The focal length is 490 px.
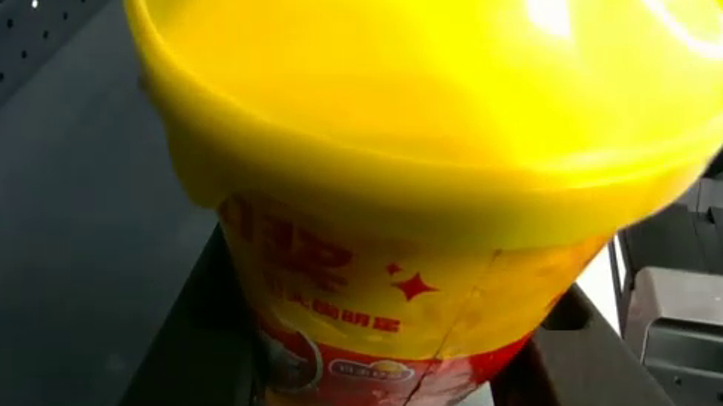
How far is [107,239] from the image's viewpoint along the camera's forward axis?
0.254m

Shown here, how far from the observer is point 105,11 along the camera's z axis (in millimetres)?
383

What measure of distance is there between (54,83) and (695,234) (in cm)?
56.3

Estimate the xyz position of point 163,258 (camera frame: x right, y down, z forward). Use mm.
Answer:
(-106, 30, 252)

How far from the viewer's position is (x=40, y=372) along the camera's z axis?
0.210 metres

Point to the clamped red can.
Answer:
(360, 329)

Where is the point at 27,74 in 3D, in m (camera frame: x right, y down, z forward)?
(-0.233, -0.090, 0.321)

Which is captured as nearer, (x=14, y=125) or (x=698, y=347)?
(x=14, y=125)

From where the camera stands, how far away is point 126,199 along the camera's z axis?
0.889 ft

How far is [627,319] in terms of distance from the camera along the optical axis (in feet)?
1.456

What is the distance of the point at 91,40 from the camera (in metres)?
0.356

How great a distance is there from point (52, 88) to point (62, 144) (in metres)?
0.058

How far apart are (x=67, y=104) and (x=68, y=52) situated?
6.0 centimetres

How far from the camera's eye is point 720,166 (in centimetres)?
50.3

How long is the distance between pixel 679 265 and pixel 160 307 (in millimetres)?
448

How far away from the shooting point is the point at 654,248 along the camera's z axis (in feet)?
1.538

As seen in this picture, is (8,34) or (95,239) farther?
(8,34)

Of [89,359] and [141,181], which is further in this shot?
[141,181]
